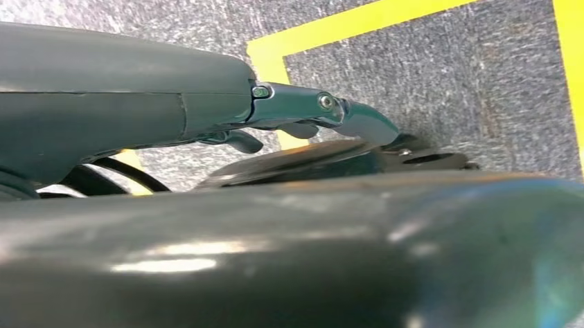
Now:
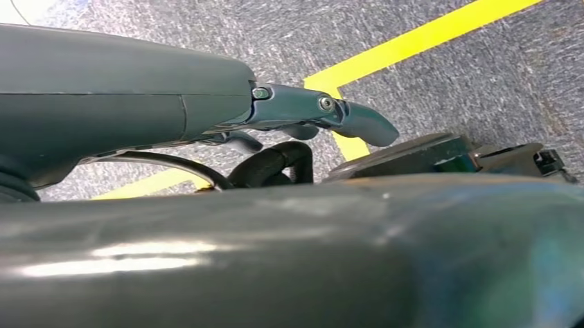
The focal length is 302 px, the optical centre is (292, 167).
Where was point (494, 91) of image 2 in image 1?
[443, 83]
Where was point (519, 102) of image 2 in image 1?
[463, 97]
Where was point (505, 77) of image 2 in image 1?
[456, 69]
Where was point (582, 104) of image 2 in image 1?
[521, 108]
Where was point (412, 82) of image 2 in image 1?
[362, 62]
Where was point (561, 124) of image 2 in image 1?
[496, 126]
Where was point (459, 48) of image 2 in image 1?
[418, 30]
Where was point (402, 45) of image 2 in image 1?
[359, 18]
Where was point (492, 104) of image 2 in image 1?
[437, 97]
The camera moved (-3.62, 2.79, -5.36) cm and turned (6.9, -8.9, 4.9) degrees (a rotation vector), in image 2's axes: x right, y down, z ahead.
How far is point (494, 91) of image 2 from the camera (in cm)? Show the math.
Match in image 1: (443, 83)
Lens distortion: small
Without the rotation = (443, 83) rotated by (-6.9, 8.9, -4.9) degrees = (494, 100)
Shift in y = 100 - 91 = 9 px, too small to triangulate
Estimated depth ≈ 56.4 cm
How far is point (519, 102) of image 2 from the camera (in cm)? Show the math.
Match in image 1: (463, 97)
Lens distortion: small
Without the rotation = (463, 97) rotated by (-6.9, 8.9, -4.9) degrees = (520, 112)
Shift in y = 112 - 102 = 10 px
Pixels from centre = 112 - 167 = -55 px
Depth = (focal length * move down - pixels from centre * move ahead) / shift = (302 * 2.79 - (-55) * (-5.36)) / 10 = (842.58 - 294.8) / 10 = 547.78 / 10 = 54.8 cm
